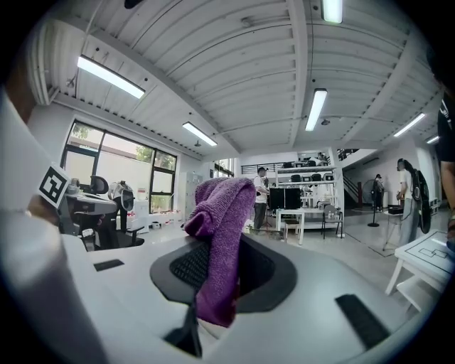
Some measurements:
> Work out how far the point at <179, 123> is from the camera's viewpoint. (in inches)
100.2 in.
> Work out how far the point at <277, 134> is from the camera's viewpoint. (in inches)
118.4 in.
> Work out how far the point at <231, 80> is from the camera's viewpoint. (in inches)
54.9 in.
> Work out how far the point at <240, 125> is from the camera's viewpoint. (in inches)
107.2 in.
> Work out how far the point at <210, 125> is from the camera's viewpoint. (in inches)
95.4 in.
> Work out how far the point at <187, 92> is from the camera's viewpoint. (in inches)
62.6 in.
